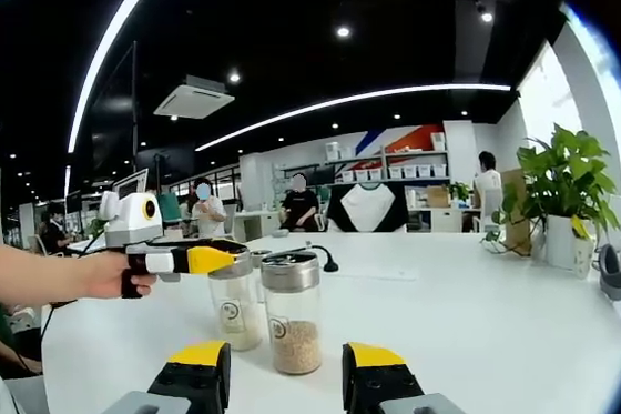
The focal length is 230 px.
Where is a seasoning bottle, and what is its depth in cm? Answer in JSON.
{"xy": [289, 273], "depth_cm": 19.2}
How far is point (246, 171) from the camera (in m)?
5.595
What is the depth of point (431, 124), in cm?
397.4
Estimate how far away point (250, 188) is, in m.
5.656
